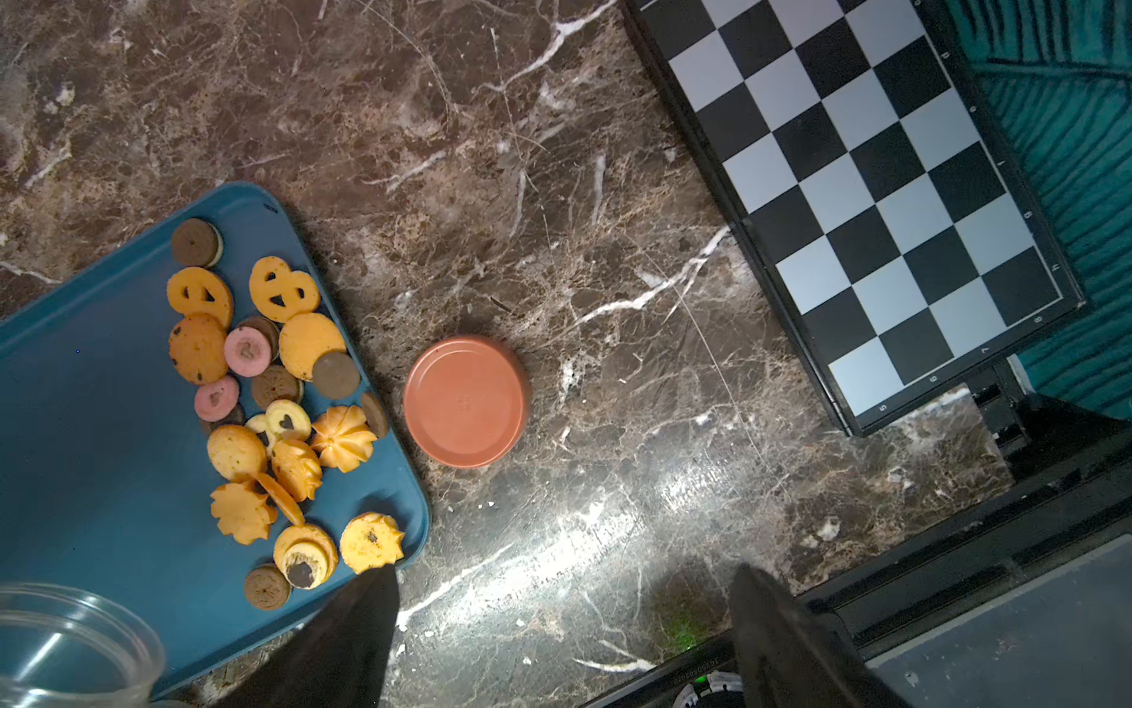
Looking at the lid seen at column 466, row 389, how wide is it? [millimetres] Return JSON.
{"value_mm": 81}

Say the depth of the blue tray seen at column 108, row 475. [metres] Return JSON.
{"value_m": 0.286}

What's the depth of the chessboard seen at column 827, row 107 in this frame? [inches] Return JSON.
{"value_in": 9.0}

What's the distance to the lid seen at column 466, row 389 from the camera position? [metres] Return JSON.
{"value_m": 0.256}

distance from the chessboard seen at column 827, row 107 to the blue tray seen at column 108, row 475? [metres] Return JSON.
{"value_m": 0.531}

